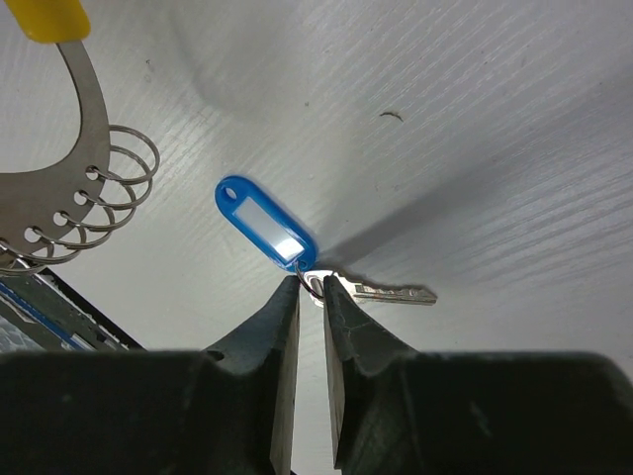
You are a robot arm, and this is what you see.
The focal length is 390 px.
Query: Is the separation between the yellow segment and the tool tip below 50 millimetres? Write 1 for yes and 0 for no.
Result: 0
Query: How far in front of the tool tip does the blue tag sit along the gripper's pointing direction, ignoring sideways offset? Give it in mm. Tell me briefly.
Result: Around 25 millimetres to go.
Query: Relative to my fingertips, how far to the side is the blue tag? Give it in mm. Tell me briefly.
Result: For the blue tag: 26 millimetres to the left.
